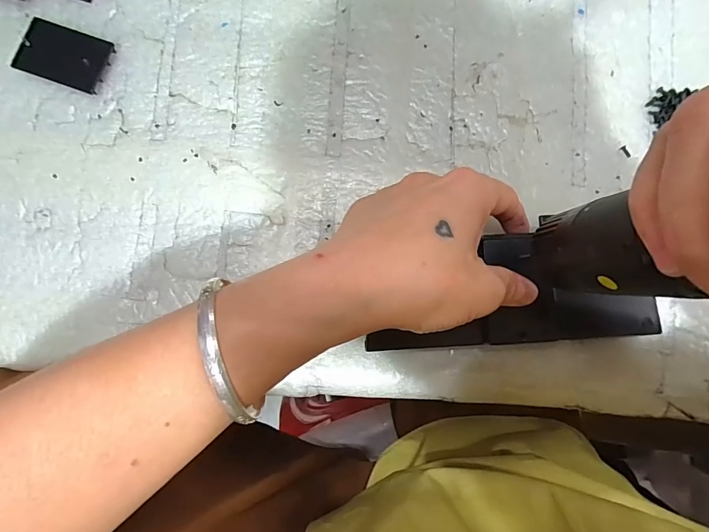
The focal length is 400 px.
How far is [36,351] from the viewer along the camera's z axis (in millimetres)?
232

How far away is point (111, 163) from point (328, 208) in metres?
0.138

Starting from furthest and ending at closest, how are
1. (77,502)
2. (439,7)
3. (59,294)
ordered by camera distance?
(439,7), (59,294), (77,502)

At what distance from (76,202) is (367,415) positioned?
404 mm

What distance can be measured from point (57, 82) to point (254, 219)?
0.494 ft

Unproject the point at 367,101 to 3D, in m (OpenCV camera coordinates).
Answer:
(0.008, -0.105, 0.254)

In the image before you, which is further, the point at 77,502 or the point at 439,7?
the point at 439,7

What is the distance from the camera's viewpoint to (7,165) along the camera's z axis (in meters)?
0.243

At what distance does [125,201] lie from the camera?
24.5cm

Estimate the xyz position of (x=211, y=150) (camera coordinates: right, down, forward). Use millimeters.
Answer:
(-89, -72, 245)

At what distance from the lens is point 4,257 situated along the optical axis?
236 mm

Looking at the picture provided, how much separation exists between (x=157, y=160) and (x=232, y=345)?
17.0 centimetres

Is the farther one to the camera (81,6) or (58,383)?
(81,6)

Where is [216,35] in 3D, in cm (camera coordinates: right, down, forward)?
(-9.0, -15.0, 25.6)

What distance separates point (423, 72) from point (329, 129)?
0.234 ft

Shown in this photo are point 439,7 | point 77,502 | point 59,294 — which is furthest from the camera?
point 439,7

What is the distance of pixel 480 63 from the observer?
0.257 metres

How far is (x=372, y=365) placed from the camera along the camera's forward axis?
0.238 meters

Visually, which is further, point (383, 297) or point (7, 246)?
point (7, 246)

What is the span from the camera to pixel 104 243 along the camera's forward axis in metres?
0.241

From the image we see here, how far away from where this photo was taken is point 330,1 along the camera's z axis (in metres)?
0.259

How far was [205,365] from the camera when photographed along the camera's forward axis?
0.127 m

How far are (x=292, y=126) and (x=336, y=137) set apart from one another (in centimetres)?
2.8
